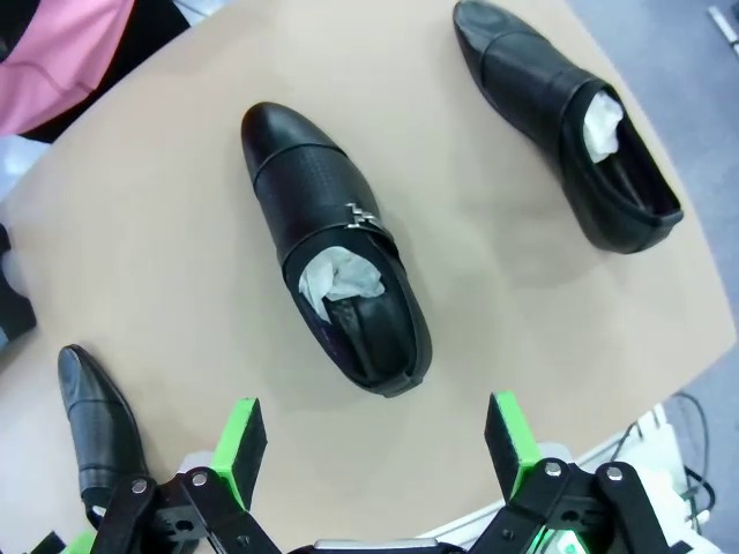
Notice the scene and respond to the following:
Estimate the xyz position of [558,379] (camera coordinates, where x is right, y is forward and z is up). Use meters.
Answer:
(0.171, 0.348, -0.085)

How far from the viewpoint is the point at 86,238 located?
0.400m

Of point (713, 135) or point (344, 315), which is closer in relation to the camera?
point (344, 315)

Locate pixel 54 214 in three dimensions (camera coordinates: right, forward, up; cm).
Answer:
(-38.4, 40.6, 8.7)

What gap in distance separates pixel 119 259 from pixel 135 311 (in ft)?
0.195

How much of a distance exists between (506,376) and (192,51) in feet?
1.519

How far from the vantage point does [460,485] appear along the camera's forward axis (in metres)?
0.360

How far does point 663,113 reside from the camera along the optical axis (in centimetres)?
114.2

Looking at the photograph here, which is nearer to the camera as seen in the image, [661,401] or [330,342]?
[330,342]

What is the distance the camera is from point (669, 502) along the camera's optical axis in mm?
369

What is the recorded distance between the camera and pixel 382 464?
14.47 inches

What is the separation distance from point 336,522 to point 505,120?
0.418m

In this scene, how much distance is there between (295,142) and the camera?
0.326 m

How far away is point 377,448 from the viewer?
1.207ft

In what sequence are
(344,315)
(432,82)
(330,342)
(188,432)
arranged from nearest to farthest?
1. (330,342)
2. (344,315)
3. (432,82)
4. (188,432)

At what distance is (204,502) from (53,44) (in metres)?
0.576

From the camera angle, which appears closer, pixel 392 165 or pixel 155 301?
pixel 392 165

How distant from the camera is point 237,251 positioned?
0.379m

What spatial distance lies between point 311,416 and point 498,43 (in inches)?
14.73

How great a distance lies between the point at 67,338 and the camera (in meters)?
0.406

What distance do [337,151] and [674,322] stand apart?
0.356 m

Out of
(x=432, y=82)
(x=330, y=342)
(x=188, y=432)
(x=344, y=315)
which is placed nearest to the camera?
(x=330, y=342)

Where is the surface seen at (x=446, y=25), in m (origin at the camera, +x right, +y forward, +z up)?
(0.075, 0.352, 0.254)
